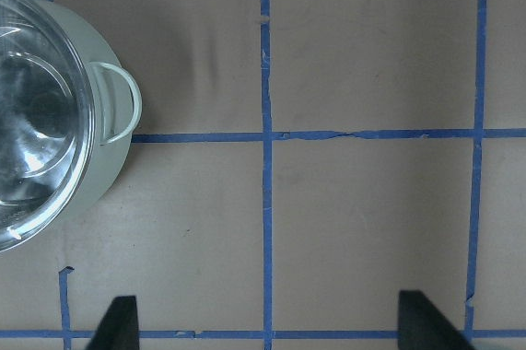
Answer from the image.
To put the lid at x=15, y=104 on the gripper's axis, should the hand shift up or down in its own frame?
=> up
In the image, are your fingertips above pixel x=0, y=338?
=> yes
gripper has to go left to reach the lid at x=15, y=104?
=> yes
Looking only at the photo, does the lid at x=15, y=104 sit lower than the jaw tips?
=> no
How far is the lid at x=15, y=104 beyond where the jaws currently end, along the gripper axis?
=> around 29.9cm
